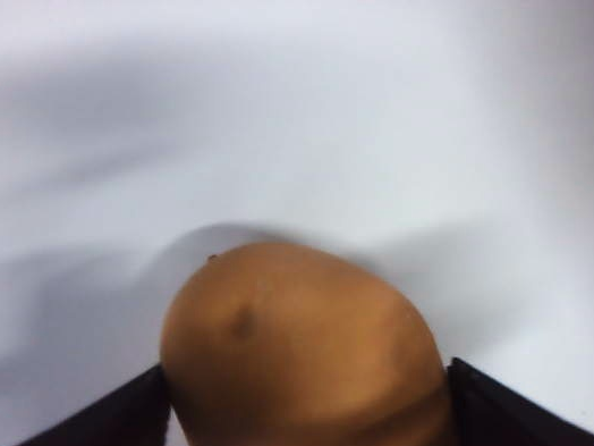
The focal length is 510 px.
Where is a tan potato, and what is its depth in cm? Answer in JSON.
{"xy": [304, 369], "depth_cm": 10.6}
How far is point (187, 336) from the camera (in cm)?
11.4
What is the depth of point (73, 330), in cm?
16.4
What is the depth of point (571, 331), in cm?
18.6
